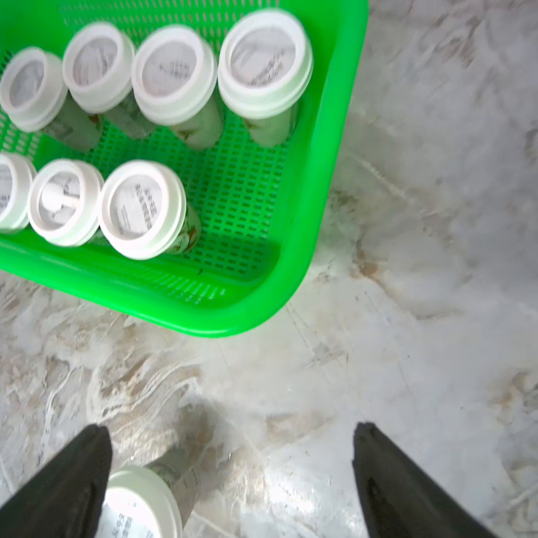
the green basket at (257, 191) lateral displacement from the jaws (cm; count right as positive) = 2.2
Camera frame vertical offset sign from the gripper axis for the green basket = up
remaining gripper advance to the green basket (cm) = 22.6
